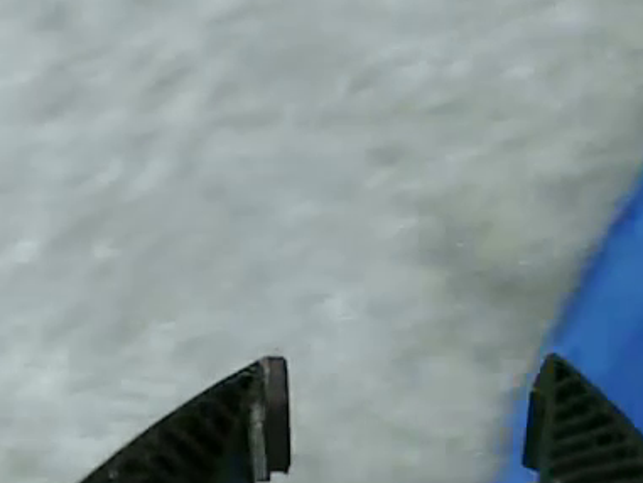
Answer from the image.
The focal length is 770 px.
> What depth does the camera see the spot at (36, 466) at? (in cm) No need to be exact. Say it as you would aloud.
twenty-three centimetres
> Depth of the spot at (351, 10) from the viewer? (in cm) No need to be exact. Say it as you would aloud.
twenty-one centimetres
> Please estimate how far the spot at (522, 377) lies from the spot at (351, 10). (in cm) No need to be exact. Say it as you would aloud.
twelve centimetres
